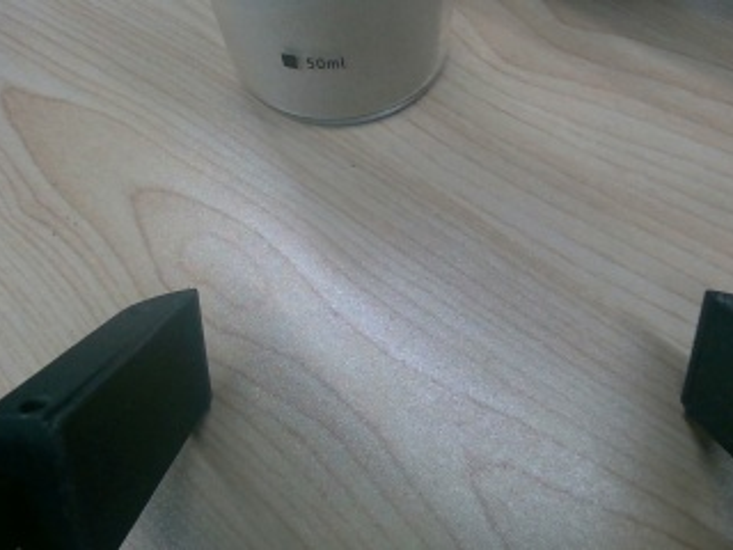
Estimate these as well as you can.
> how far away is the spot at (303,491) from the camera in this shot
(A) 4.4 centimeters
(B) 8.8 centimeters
B
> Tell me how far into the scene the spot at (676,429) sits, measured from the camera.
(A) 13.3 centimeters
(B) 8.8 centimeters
B
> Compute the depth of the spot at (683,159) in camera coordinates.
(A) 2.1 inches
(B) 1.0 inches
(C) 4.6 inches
C
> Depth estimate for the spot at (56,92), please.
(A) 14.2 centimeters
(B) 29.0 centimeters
A
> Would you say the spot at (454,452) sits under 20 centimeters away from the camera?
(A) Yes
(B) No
A
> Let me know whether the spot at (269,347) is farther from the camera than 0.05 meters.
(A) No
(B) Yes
B
